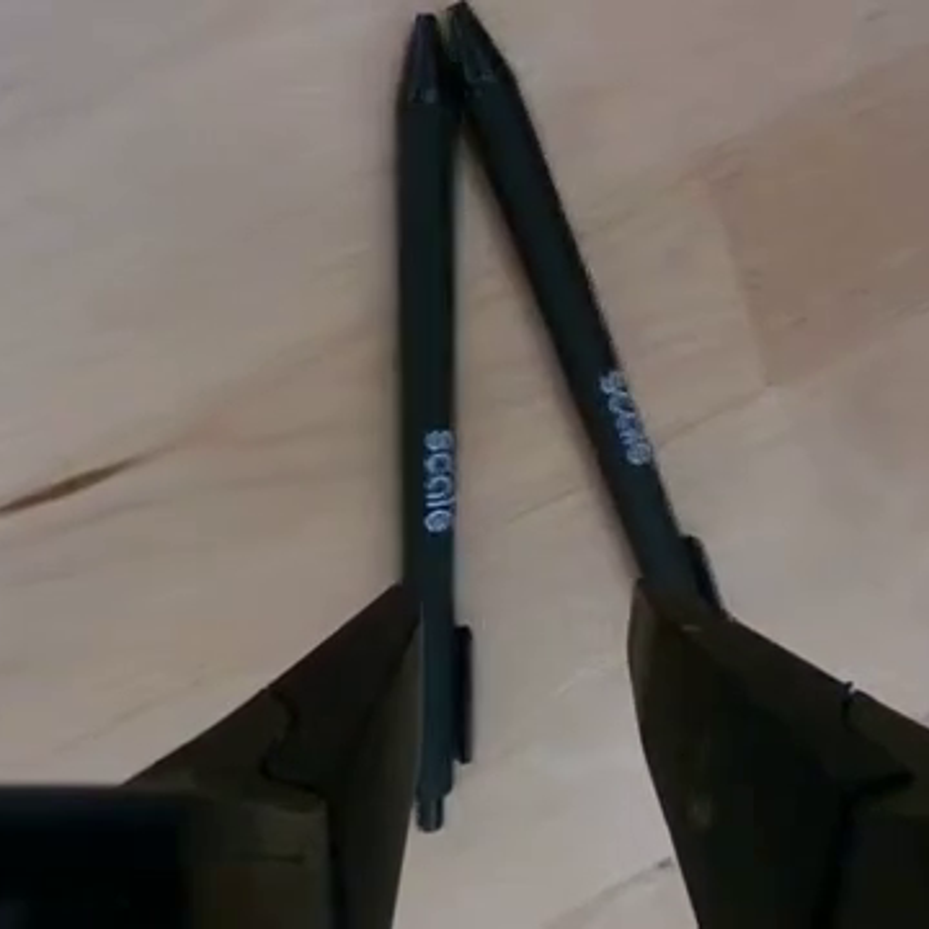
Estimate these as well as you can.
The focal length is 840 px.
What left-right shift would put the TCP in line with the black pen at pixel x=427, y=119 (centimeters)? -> 1.1 left
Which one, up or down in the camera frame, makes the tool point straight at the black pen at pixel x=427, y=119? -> up
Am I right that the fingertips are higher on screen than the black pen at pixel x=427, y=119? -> no
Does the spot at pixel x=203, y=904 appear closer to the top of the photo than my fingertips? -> no
